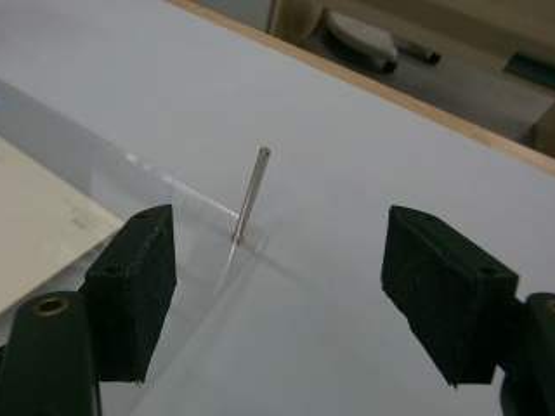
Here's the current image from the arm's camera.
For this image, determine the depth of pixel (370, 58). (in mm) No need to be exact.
1822 millimeters
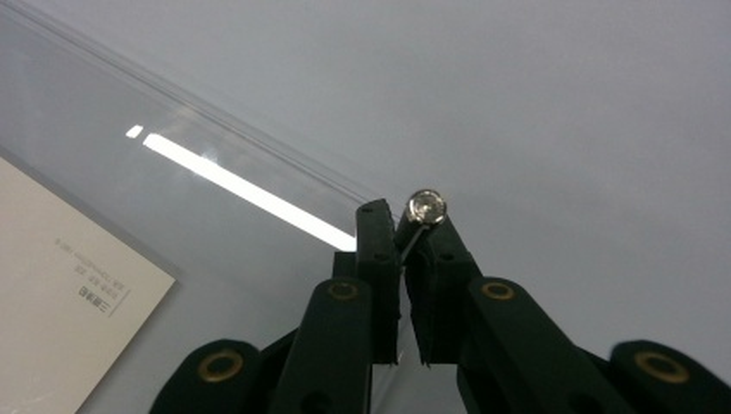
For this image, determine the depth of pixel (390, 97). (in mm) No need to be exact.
140 millimeters
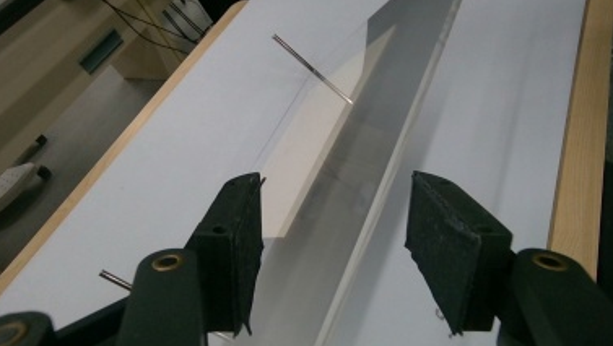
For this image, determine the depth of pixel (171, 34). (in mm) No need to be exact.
1639 millimeters
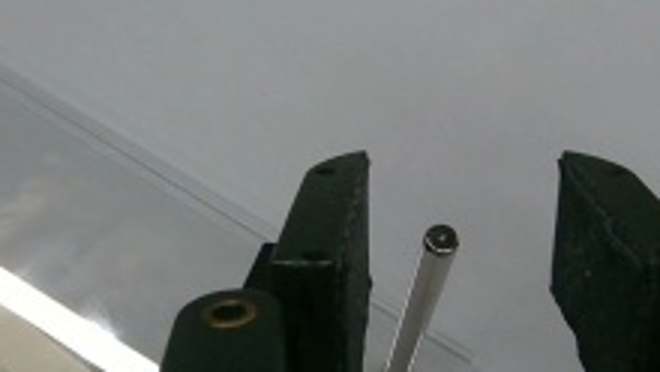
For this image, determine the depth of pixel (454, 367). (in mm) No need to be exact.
162 millimeters
